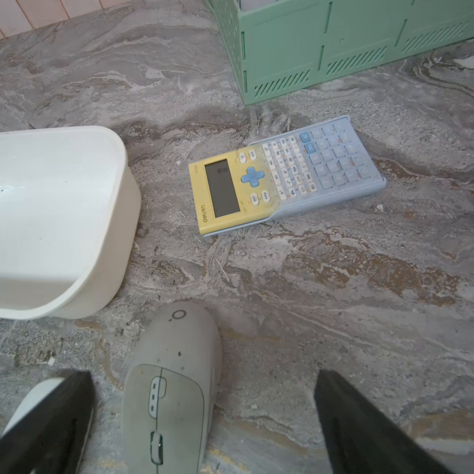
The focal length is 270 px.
jaws-to-calculator at 309,168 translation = 9.3 cm to the right, 2.9 cm up, 18.1 cm forward
end effector to the storage box at 296,43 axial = 25.4 cm
Aim at the storage box at 296,43 image vertical direction = up
the grey mouse at 175,367 left/right from fingers = 2.2 cm to the left
the storage box at 296,43 left/right from fingers = 8.8 cm to the right
